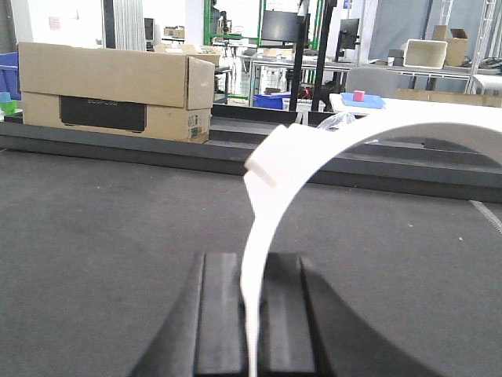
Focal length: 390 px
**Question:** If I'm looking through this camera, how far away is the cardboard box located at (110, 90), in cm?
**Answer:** 102.9 centimetres.

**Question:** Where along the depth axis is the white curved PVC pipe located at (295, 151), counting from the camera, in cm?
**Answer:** 12.9 centimetres.

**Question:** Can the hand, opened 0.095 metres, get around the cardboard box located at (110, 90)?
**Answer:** No.

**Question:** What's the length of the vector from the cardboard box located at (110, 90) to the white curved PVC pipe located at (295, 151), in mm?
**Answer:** 1002 millimetres.

